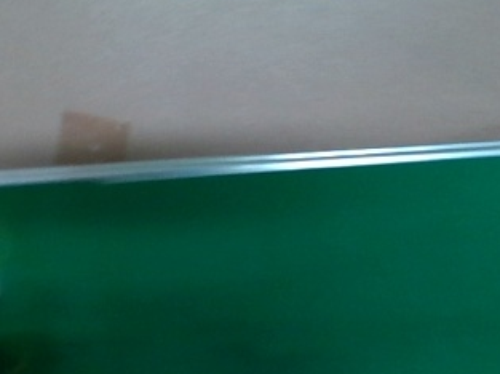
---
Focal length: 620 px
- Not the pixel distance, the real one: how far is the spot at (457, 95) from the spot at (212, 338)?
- Straight line: 14.4 centimeters.
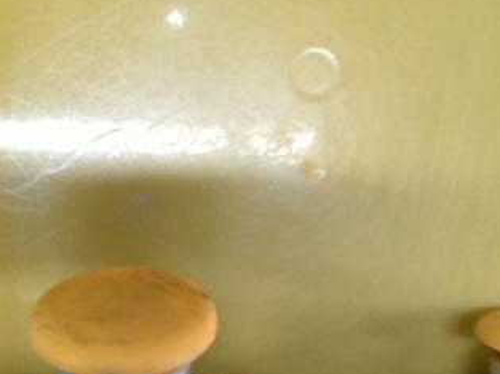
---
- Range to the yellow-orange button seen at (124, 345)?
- It's 11.6 centimeters away.
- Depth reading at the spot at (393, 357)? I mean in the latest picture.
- 19.8 centimeters from the camera.
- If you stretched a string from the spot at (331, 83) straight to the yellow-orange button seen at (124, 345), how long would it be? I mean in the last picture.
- I'd say 11.0 centimeters.
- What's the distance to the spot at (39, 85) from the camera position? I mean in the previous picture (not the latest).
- It's about 25.0 centimeters away.
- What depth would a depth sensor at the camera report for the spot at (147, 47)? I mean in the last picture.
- About 18.4 centimeters.
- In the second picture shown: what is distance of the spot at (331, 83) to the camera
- Looks like 19.3 centimeters.
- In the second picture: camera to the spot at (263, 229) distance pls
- Somewhere near 19.0 centimeters.
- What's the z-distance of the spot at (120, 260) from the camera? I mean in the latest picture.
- Estimated at 18.4 centimeters.
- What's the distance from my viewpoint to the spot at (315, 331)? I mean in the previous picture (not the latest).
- I'd estimate 20.5 centimeters.
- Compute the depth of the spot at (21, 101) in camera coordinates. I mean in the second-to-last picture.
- Close to 25.0 centimeters.
